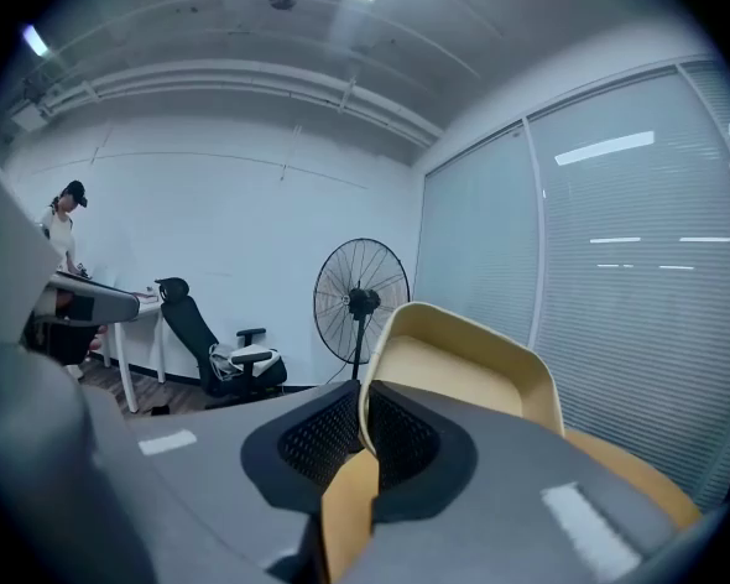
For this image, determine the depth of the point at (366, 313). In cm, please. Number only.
115
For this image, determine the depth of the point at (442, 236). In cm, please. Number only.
139
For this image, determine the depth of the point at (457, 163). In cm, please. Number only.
125
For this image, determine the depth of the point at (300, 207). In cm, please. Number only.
151
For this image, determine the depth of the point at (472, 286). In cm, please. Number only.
110
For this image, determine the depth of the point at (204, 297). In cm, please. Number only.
128
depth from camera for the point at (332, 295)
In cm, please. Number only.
116
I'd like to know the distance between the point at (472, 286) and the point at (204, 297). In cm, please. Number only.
201
